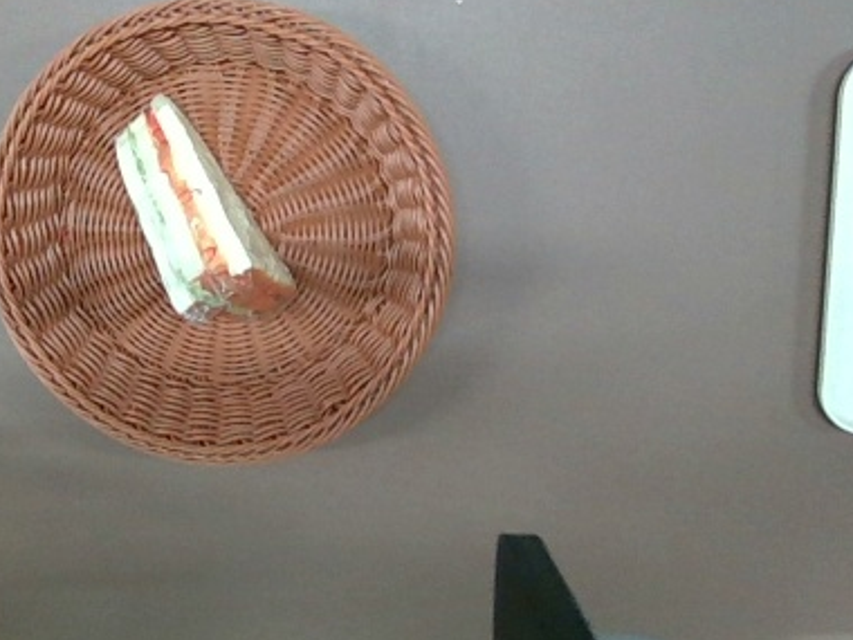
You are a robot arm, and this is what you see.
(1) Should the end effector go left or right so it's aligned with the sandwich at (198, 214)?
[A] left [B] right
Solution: [A] left
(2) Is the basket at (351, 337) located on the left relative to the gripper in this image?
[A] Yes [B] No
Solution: [B] No
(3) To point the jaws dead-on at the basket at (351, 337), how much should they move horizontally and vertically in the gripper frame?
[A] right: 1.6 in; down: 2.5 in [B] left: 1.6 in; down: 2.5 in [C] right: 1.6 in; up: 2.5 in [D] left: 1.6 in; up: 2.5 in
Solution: [A] right: 1.6 in; down: 2.5 in
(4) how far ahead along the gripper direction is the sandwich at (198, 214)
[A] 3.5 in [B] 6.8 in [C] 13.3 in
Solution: [C] 13.3 in
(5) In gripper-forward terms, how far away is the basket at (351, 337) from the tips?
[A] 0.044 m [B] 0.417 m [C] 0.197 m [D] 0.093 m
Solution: [B] 0.417 m
